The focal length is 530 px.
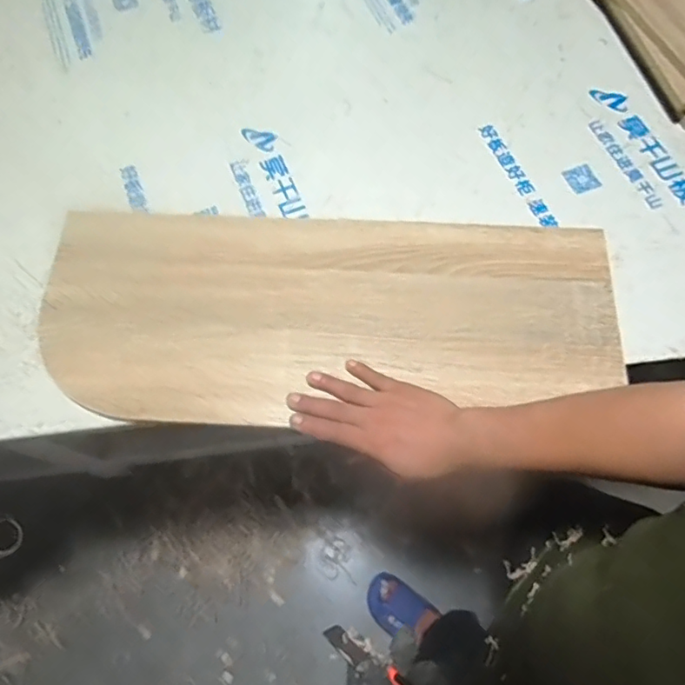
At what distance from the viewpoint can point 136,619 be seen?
3.891 feet

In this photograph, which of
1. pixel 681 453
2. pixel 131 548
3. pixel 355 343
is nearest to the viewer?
pixel 681 453

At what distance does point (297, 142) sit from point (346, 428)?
0.364 metres

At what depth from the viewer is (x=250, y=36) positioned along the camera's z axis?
72.2 cm

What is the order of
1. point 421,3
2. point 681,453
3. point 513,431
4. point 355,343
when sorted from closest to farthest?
point 681,453
point 513,431
point 355,343
point 421,3

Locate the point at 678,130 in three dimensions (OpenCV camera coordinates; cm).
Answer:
(40.5, -25.5, 64.2)

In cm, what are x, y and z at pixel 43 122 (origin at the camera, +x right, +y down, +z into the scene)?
(-38.3, -28.2, 68.0)

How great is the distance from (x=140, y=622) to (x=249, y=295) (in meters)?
0.987

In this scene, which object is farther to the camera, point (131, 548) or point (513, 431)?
point (131, 548)

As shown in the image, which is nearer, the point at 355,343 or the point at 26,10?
the point at 355,343

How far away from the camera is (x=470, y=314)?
0.534 metres

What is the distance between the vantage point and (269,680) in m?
1.134

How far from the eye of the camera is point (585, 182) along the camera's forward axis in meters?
0.615

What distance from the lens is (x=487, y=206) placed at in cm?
61.8

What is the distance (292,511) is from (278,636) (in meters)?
0.262

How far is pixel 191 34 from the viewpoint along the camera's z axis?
0.727 meters

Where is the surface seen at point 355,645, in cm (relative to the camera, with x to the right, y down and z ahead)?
(1.1, 27.6, 48.5)

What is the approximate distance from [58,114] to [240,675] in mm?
1107

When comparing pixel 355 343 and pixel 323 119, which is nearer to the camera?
pixel 355 343

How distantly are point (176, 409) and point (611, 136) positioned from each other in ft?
1.934

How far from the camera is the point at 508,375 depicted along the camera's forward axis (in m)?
0.506

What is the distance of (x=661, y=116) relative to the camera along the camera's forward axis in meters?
0.650

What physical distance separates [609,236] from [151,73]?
0.605 m
